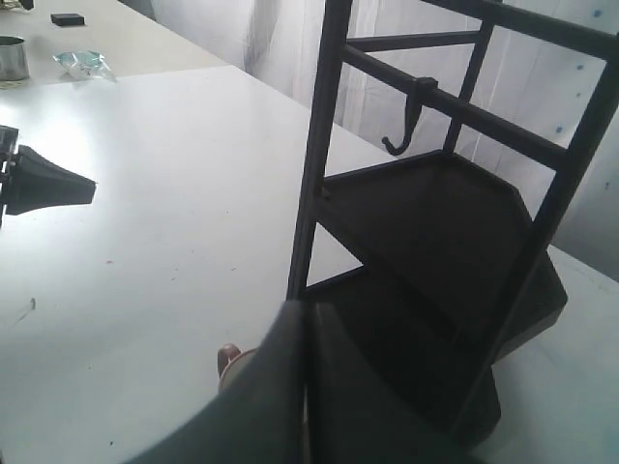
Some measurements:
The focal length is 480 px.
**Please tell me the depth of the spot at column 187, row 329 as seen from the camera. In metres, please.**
0.530 m.

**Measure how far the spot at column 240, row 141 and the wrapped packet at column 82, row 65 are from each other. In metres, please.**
0.537 m.

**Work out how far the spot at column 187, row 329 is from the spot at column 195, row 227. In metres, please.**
0.193 m.

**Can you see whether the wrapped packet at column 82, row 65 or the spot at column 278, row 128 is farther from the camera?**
The wrapped packet at column 82, row 65.

